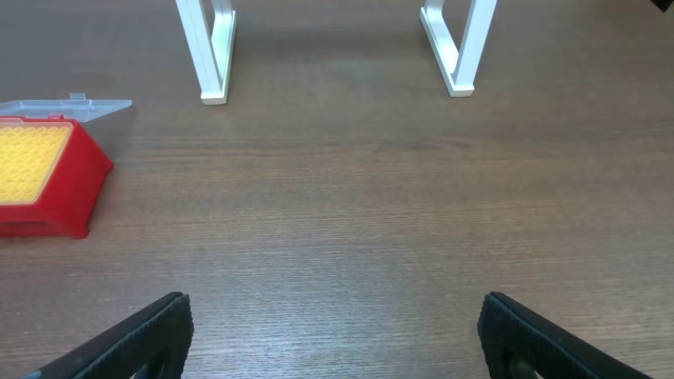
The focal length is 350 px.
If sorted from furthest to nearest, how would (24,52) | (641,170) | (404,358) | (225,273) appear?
(24,52) > (641,170) > (225,273) > (404,358)

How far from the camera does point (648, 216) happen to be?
32.5 cm

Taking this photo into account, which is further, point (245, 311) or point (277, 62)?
point (277, 62)

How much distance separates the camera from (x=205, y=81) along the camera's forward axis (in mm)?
367

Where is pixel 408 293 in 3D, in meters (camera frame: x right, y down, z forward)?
(0.060, 0.083, 0.281)

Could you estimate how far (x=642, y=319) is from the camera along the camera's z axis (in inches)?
10.77

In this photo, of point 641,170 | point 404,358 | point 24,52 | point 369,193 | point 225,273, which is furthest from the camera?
point 24,52

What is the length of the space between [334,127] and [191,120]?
15.6 cm

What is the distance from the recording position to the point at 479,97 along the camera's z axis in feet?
1.32

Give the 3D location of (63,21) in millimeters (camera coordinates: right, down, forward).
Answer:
(-363, -228, 458)

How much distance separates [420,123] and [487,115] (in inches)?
3.14

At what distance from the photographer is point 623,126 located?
1.263 ft

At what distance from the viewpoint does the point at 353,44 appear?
450 mm

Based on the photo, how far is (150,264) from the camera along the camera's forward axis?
0.945 ft

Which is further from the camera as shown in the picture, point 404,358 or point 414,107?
point 414,107

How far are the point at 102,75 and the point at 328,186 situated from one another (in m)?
0.31

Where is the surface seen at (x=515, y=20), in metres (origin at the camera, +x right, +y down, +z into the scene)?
(0.259, -0.245, 0.490)

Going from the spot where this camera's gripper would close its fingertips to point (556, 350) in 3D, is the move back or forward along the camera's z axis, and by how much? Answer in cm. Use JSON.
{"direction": "back", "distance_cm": 3.3}

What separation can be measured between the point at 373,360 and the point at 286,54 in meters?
0.36

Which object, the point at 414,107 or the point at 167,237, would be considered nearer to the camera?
the point at 167,237

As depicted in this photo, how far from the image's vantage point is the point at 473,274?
29.1 centimetres

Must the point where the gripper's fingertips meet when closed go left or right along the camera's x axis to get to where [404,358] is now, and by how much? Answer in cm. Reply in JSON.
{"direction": "right", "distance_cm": 5.2}

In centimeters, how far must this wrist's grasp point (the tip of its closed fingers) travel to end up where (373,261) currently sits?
20.0

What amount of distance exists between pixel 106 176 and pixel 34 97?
15.8 cm

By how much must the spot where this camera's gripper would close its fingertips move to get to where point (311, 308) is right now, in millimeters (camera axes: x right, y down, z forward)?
(-19, 63, 174)

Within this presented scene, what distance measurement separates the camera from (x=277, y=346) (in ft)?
0.84

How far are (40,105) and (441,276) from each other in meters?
0.45
